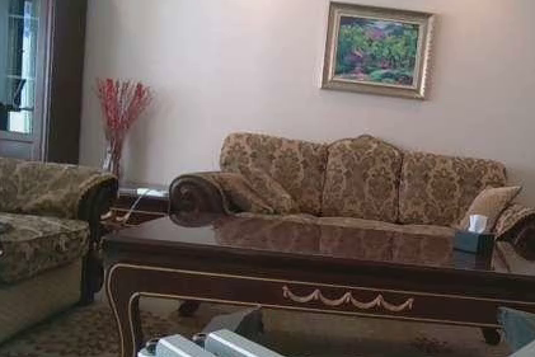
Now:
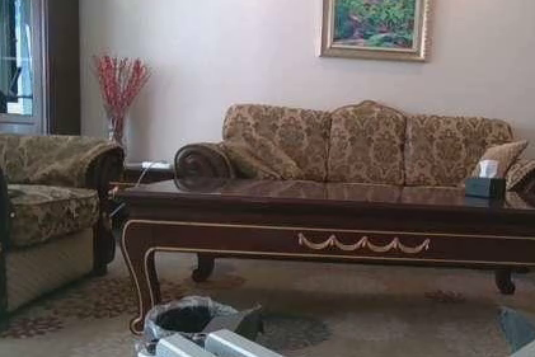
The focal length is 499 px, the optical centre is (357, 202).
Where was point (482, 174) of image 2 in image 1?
[471, 228]
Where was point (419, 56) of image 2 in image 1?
[419, 93]
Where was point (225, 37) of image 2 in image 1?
[228, 65]
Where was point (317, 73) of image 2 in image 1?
[316, 104]
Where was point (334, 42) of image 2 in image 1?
[335, 75]
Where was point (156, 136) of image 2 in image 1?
[154, 157]
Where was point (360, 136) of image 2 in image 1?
[355, 171]
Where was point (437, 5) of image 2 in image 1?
[439, 45]
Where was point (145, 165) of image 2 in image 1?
[140, 192]
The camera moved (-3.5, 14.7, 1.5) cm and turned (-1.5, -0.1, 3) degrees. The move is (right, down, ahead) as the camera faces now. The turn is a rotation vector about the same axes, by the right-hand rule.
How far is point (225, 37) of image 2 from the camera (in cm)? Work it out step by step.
Same point in image 1: (228, 65)
Lens distortion: small
With the camera's turn undone = (228, 65) rotated by (1.5, 0.1, -3) degrees = (221, 58)
Shift in y = 58 − 37 = 21 px
Pixels from centre = 58 − 202 = -144 px
Depth = (focal length × move down − pixels from centre × move ahead) ÷ shift = (499 × 14.7 − (-144) × 1.5) ÷ 21 = (7335.3 − (-216)) ÷ 21 = 7551.3 ÷ 21 = 359.6 cm
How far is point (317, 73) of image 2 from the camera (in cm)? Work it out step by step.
Same point in image 1: (316, 104)
Lens distortion: small
With the camera's turn undone = (316, 104) rotated by (1.5, 0.1, -3) degrees = (311, 93)
Shift in y = 93 − 73 = 20 px
Pixels from centre = 93 − 202 = -109 px
Depth = (focal length × move down − pixels from centre × move ahead) ÷ shift = (499 × 14.7 − (-109) × 1.5) ÷ 20 = (7335.3 − (-163.5)) ÷ 20 = 7498.8 ÷ 20 = 374.9 cm
